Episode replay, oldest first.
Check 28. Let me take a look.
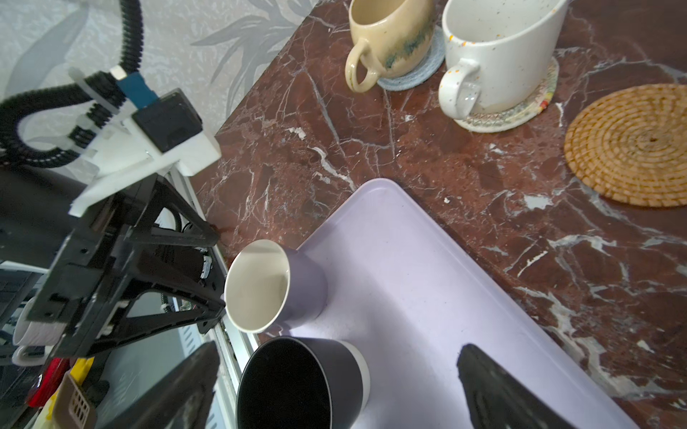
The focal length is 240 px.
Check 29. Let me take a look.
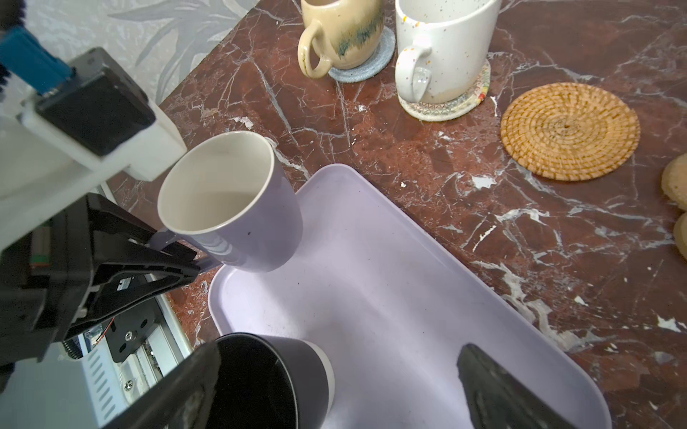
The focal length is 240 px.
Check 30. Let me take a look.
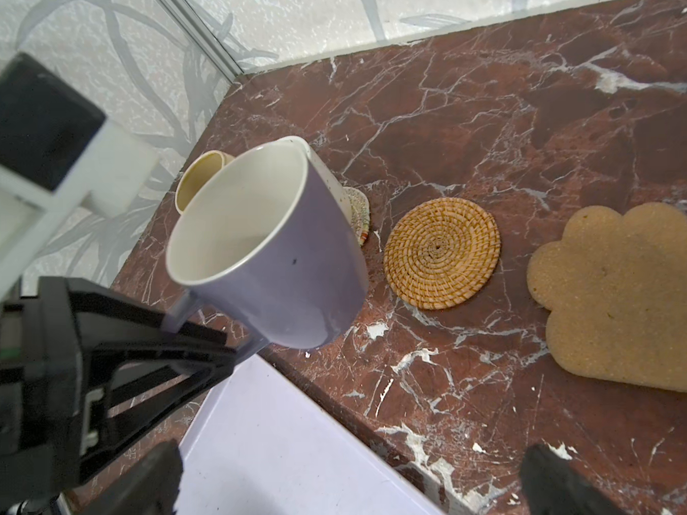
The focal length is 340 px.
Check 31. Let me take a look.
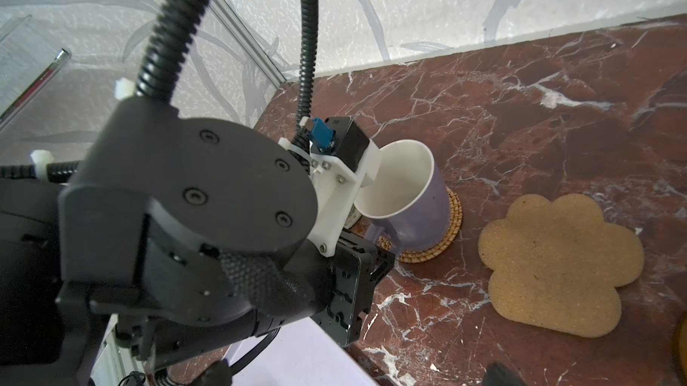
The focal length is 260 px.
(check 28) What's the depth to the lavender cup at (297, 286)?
I'd say 0.239 metres.
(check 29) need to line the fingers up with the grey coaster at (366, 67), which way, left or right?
right
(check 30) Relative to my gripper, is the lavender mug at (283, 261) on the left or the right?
Left, judging by the image.
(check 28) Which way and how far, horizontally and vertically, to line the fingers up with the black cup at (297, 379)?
The offset is 0.035 metres left and 0.165 metres down.
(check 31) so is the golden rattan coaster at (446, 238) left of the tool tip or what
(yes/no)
no
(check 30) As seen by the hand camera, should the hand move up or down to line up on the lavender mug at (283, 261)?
Move the hand up.
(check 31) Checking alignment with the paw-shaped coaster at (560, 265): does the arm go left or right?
Pretty sure it's right.
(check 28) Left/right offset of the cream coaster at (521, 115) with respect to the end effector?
Something like 0.200 metres right.
